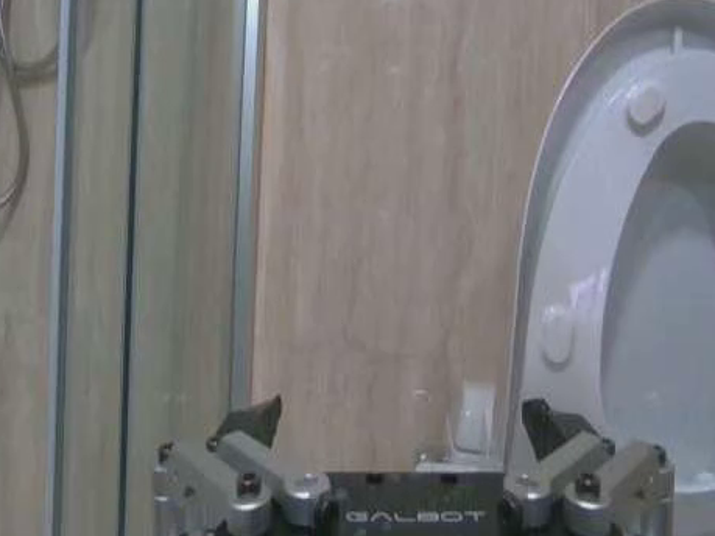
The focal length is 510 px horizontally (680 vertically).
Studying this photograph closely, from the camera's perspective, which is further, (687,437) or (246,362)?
(246,362)

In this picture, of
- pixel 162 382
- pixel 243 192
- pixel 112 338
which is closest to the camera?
pixel 112 338

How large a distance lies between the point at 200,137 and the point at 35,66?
1.448ft

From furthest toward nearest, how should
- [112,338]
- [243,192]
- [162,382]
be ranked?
[243,192] > [162,382] > [112,338]

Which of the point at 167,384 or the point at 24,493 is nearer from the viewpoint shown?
the point at 167,384

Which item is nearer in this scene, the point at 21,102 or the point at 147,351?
the point at 147,351

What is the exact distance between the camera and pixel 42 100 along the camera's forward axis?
0.969 meters

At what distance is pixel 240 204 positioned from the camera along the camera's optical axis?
2.961ft

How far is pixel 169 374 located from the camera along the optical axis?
720mm

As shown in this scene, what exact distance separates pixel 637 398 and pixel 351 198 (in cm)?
53.1

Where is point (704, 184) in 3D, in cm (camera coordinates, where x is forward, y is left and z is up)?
(60.5, -43.3, 7.8)

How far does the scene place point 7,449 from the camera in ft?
3.225

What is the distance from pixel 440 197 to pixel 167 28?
505 mm

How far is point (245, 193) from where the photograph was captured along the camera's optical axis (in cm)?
90.8

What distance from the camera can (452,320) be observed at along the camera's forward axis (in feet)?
3.037

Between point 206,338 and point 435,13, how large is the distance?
0.598 meters

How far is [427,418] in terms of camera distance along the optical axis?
0.921 meters

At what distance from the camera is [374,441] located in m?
0.921

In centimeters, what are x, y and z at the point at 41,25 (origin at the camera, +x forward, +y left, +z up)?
(96.7, 59.2, 34.1)

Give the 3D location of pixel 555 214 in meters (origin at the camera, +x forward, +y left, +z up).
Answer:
(0.556, -0.221, 0.045)

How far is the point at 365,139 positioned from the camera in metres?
0.937

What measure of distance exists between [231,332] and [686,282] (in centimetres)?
70.4

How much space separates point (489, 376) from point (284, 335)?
382 mm
